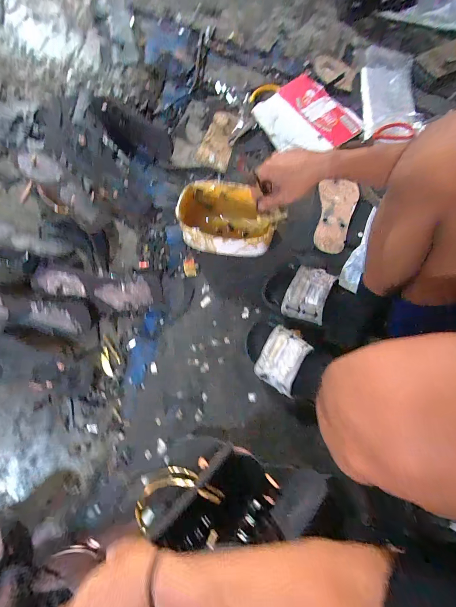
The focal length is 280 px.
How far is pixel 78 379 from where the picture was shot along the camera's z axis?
1.859ft

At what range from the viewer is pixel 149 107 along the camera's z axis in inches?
25.73

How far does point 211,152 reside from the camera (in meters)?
0.662

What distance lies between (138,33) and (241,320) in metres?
0.808

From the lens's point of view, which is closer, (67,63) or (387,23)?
(67,63)

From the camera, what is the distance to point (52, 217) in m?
0.619

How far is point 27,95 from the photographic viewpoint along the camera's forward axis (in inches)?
26.63

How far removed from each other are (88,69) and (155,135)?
0.951ft

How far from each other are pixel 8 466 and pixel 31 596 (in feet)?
0.686

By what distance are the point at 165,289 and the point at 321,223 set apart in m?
0.377

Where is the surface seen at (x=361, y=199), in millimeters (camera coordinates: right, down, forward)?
(303, -236, 625)

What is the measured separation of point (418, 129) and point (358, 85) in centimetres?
21.9

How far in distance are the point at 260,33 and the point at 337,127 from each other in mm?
383

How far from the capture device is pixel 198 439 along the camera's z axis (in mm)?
524

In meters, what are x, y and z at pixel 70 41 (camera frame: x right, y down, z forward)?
(-0.406, -0.678, 0.710)

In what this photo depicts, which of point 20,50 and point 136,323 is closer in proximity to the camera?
point 136,323

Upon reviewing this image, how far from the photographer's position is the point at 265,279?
0.604 meters

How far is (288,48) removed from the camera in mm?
753

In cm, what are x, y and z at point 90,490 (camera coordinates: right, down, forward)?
(-26.1, 35.5, 52.2)

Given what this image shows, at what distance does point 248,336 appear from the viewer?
22.88 inches

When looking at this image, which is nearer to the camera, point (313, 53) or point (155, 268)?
point (155, 268)

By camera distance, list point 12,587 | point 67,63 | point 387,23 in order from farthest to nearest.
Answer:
point 387,23 > point 67,63 > point 12,587

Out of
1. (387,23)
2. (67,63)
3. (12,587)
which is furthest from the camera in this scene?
(387,23)
